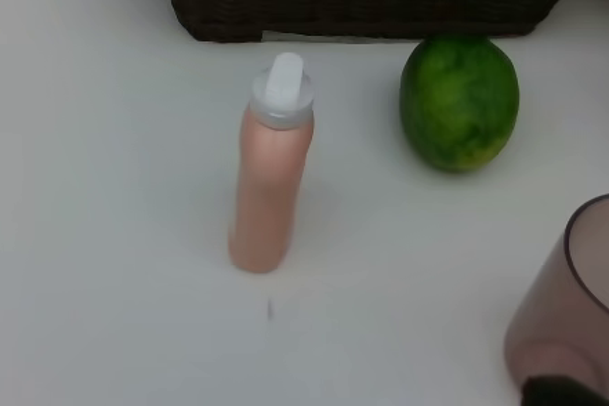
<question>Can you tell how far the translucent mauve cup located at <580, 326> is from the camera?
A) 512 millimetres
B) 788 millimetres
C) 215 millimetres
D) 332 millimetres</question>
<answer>D) 332 millimetres</answer>
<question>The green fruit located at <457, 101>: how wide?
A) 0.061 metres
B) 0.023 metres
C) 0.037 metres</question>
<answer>A) 0.061 metres</answer>
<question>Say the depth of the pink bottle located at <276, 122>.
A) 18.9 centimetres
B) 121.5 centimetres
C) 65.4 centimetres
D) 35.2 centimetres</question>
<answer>D) 35.2 centimetres</answer>
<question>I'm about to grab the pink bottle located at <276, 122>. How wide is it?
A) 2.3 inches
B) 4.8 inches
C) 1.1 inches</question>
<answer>C) 1.1 inches</answer>
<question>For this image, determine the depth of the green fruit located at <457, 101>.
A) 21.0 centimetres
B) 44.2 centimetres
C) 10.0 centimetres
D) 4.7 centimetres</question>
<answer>B) 44.2 centimetres</answer>
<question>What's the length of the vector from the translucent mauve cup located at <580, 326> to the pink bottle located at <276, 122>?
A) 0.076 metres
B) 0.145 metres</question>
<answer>B) 0.145 metres</answer>
